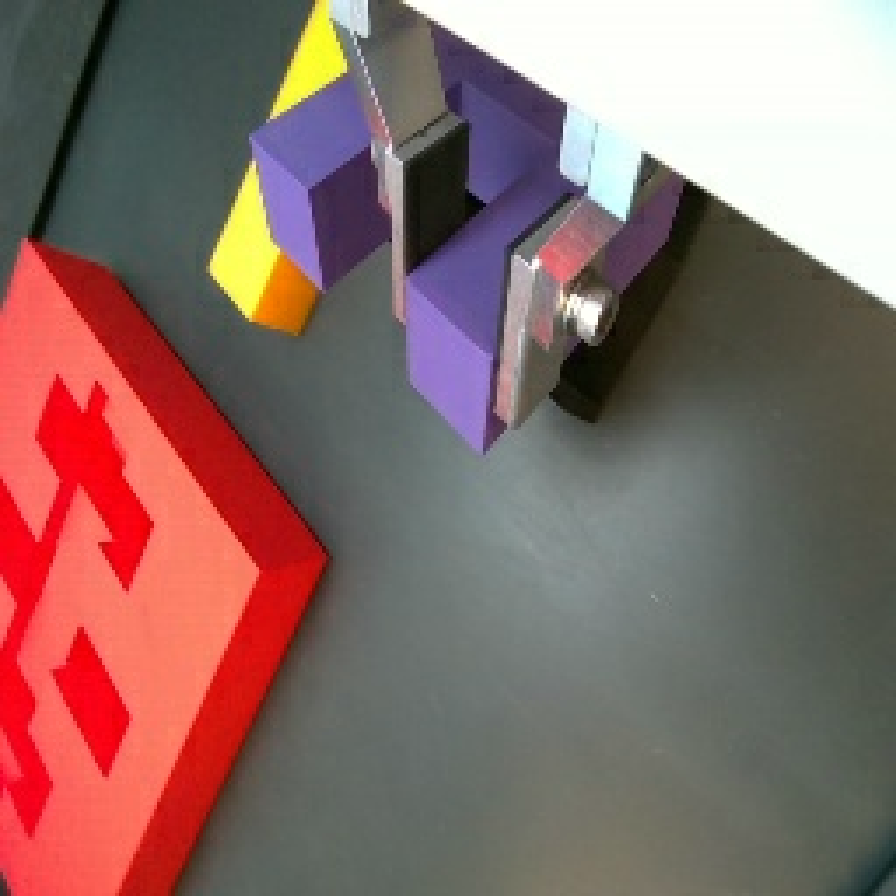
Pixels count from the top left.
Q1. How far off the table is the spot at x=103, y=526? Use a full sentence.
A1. The spot at x=103, y=526 is 4.4 cm above the table.

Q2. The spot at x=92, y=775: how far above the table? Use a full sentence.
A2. The spot at x=92, y=775 is 5.4 cm above the table.

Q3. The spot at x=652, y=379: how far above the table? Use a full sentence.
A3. The spot at x=652, y=379 is 0.0 cm above the table.

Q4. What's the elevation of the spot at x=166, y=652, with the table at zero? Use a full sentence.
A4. Measured up from the table, the spot at x=166, y=652 is at 5.4 cm.

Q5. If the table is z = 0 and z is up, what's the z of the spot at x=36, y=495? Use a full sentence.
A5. The spot at x=36, y=495 is 5.4 cm above the table.

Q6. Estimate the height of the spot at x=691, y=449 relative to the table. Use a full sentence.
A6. The spot at x=691, y=449 is 0.0 cm above the table.

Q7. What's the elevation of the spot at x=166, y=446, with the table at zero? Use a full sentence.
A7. Relative to the table, the height of the spot at x=166, y=446 is 5.4 cm.

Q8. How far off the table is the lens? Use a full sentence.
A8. The lens's height over the table is 23.7 cm.

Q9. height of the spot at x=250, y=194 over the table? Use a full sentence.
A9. Relative to the table, the height of the spot at x=250, y=194 is 3.7 cm.

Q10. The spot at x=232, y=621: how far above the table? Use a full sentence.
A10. Measured up from the table, the spot at x=232, y=621 is at 5.4 cm.

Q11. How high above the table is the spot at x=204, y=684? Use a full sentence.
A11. Measured up from the table, the spot at x=204, y=684 is at 5.4 cm.

